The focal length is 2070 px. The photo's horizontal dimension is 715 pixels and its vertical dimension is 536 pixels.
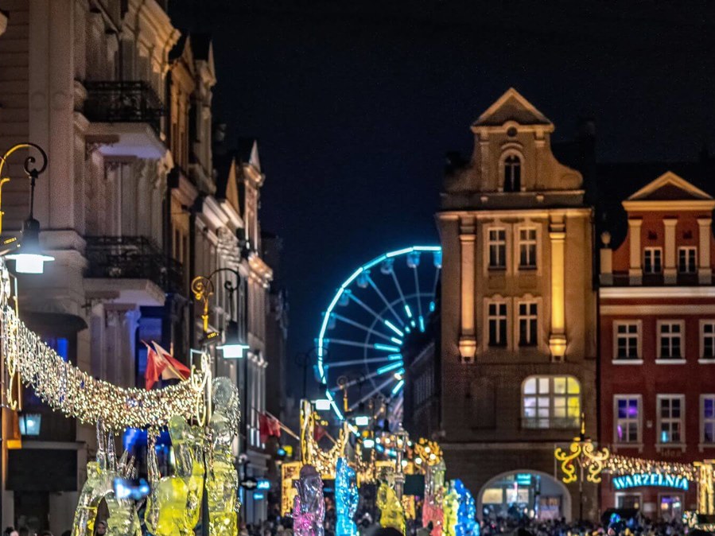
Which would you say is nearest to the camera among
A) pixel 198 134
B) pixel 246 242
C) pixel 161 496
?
pixel 161 496

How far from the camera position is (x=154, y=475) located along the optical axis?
62.0 feet

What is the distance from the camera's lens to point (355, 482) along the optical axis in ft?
181

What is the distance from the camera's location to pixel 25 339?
27.2 metres

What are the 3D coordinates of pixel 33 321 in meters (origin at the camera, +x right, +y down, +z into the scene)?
(-6.66, 1.10, 42.33)

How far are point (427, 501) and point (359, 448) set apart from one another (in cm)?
3713

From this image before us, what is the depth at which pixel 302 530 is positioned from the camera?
76.3 feet

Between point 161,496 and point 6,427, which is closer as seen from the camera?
point 161,496

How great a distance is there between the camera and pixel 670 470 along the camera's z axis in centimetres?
7554

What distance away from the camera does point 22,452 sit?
99.0 ft

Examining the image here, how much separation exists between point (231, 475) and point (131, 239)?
27883 mm

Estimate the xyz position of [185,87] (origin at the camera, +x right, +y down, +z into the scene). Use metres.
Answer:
(-5.25, -5.51, 63.22)

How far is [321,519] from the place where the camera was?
23185 millimetres

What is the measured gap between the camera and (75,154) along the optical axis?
45.9 m

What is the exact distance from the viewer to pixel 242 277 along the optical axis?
257 feet

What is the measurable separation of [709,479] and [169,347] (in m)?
17.8

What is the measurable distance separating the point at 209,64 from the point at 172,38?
395 inches

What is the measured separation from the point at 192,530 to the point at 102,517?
28302 millimetres

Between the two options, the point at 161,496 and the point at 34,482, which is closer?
the point at 161,496

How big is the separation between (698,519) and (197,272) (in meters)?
25.9

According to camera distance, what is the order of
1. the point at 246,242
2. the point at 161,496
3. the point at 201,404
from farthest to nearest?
1. the point at 246,242
2. the point at 201,404
3. the point at 161,496

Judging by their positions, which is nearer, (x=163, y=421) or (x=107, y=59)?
(x=163, y=421)

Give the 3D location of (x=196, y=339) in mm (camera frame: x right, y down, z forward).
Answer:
(-4778, 2107, 61171)
